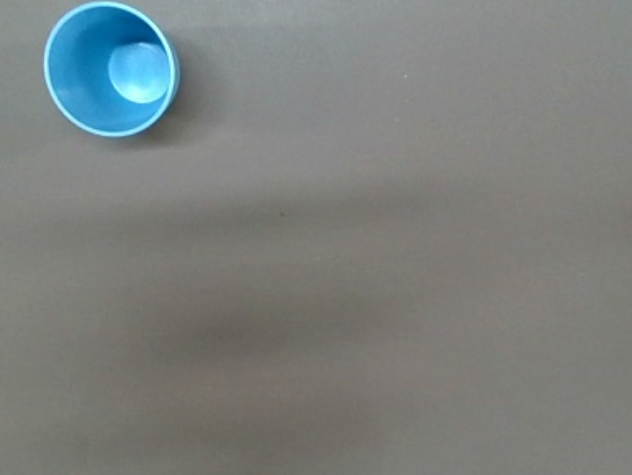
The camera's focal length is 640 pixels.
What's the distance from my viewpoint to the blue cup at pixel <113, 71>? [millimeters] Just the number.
478
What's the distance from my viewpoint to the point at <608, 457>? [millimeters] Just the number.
609
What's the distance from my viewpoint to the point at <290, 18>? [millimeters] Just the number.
479
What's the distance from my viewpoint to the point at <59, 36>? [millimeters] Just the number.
400
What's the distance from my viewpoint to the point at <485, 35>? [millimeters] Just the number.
494
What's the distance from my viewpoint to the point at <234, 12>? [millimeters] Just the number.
475
